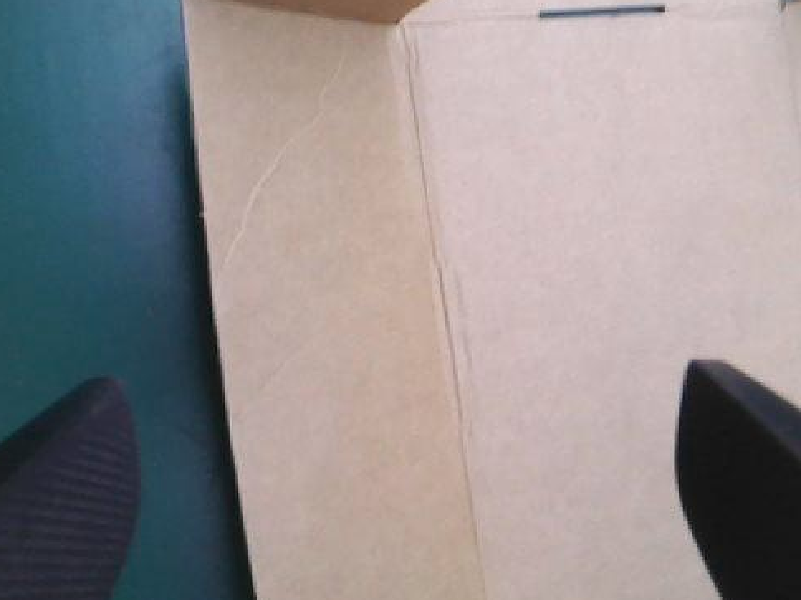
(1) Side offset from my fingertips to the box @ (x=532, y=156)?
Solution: 0.053 m right.
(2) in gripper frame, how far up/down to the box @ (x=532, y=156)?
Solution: 0.021 m down.
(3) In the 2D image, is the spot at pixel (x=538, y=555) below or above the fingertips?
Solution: Below.
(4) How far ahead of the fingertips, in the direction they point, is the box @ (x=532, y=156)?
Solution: 0.209 m.
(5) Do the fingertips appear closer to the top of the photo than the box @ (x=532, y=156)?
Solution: No.
